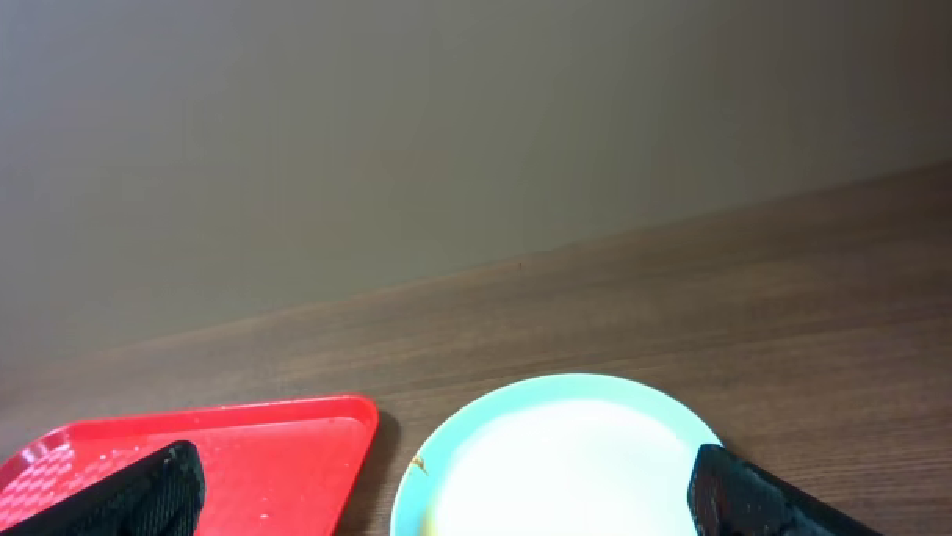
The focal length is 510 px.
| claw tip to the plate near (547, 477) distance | 23.9 cm |
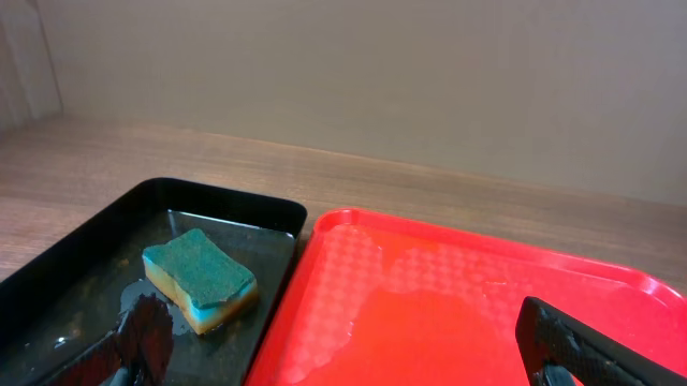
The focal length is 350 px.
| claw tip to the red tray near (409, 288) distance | 26.4 cm |
